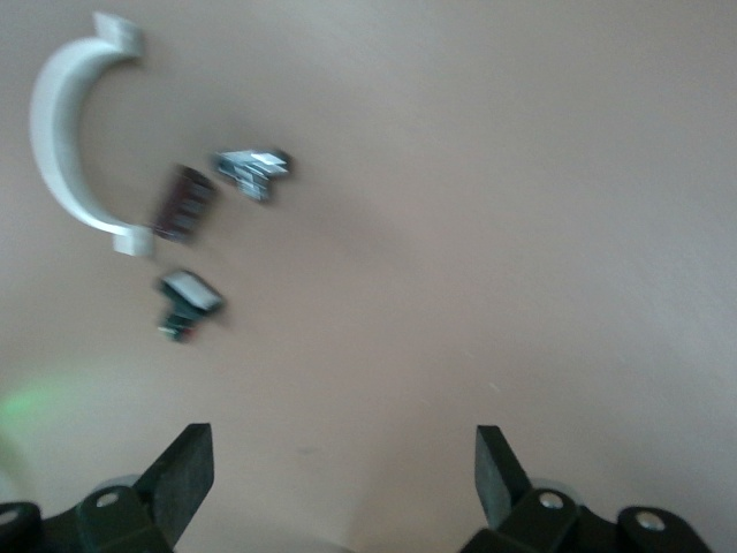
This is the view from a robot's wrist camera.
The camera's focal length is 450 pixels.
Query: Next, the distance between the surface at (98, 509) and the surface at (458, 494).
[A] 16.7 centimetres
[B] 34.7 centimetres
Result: [B] 34.7 centimetres
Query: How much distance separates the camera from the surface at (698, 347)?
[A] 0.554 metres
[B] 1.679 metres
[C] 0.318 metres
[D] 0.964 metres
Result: [C] 0.318 metres
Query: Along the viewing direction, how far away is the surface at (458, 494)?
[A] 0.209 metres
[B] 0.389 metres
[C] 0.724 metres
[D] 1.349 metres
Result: [B] 0.389 metres
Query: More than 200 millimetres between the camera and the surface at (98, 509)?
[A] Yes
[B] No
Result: [B] No
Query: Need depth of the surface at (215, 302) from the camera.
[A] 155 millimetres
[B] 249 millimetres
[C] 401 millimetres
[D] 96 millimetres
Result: [C] 401 millimetres
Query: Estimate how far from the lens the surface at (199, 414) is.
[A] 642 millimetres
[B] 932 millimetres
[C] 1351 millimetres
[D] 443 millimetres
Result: [D] 443 millimetres
